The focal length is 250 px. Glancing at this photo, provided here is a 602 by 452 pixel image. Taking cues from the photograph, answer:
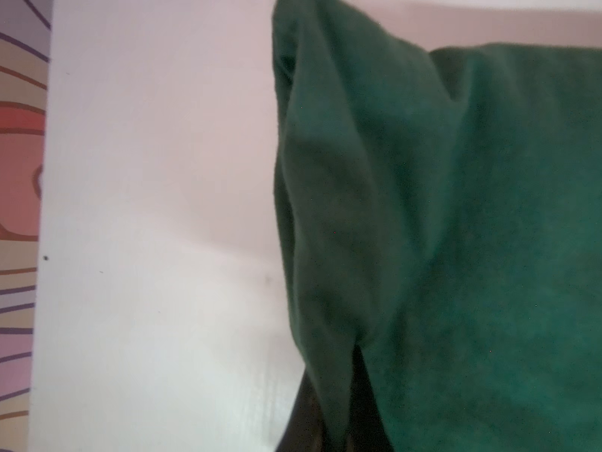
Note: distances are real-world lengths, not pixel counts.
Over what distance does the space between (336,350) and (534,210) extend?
0.271 feet

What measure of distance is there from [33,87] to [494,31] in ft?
1.041

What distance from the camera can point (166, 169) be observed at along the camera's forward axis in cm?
15.7

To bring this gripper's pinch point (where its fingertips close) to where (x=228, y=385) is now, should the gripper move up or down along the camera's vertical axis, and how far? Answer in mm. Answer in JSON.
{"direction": "down", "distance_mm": 37}

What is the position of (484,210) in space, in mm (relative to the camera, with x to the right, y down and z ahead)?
(67, -5, 86)

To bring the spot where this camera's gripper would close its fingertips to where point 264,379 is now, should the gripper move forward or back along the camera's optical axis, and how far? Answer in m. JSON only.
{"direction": "forward", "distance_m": 0.052}

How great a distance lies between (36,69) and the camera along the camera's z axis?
0.218 meters

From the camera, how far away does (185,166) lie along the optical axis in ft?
0.503

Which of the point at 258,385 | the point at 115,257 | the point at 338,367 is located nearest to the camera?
the point at 338,367

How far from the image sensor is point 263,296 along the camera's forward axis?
14.4cm

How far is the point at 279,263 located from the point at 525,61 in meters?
0.133

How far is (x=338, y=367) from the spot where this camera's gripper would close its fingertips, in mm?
20

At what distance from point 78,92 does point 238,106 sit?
4.30 inches

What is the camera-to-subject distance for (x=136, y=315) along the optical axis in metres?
0.166

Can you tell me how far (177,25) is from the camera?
15.1cm

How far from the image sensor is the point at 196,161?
15.1 centimetres

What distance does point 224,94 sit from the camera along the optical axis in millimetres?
145

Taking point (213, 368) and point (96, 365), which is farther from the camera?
point (96, 365)

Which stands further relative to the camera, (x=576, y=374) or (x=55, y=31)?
(x=55, y=31)

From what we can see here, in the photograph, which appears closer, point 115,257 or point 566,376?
point 566,376

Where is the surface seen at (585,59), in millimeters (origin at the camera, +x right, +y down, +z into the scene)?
(110, -60, 86)

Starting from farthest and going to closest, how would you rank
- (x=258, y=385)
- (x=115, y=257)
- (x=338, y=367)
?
(x=115, y=257) → (x=258, y=385) → (x=338, y=367)

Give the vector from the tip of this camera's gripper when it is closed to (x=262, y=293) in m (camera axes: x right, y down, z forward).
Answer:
(-0.029, -0.014, 0.050)

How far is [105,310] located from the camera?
0.566 ft

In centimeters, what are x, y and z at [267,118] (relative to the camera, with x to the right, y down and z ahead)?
(-1.7, -5.4, 13.9)

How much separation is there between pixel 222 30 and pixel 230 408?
201 mm

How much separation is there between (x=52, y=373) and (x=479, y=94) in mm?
283
